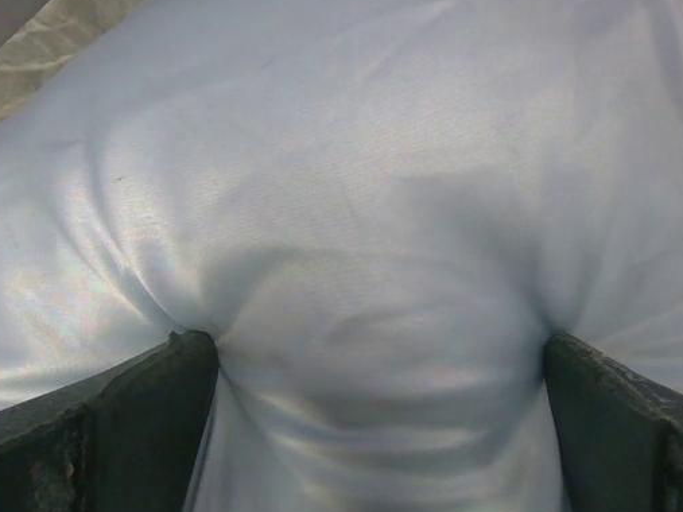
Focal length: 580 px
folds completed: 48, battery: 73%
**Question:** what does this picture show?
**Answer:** A close-up of two dark gripper fingers pressing into a soft, pale bluish-white fabric item.

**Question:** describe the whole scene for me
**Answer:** A pale bluish-white, slightly shiny fabric fills most of the view, puffed up and creased where two dark, worn gripper fingers press into it from the bottom corners. In the top left corner there's a bit of a greenish-beige surface and a grey edge.

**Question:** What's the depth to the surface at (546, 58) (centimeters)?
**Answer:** 16.8 centimetres.

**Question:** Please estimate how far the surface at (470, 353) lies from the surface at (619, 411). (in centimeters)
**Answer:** 5.3 centimetres.

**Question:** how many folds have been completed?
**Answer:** 48 folds have been completed.

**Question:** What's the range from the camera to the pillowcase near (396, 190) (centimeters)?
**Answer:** 15.4 centimetres.

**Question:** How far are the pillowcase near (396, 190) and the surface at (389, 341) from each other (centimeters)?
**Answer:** 4.0 centimetres.

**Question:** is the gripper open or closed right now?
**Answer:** The gripper is open, with its two dark fingers spread apart.

